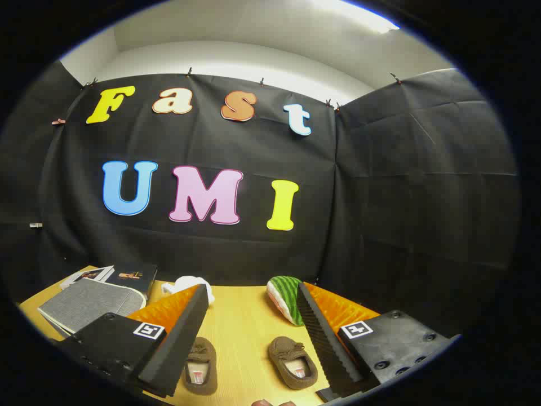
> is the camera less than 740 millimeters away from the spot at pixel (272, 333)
Yes.
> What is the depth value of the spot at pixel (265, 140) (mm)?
1015 millimeters.
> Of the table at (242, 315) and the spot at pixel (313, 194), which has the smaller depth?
The table at (242, 315).
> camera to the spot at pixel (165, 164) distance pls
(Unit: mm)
815 millimeters.
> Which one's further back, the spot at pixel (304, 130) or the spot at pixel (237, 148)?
The spot at pixel (304, 130).
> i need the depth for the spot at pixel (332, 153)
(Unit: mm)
1184 millimeters.
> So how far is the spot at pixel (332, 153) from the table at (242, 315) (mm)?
1187 millimeters.
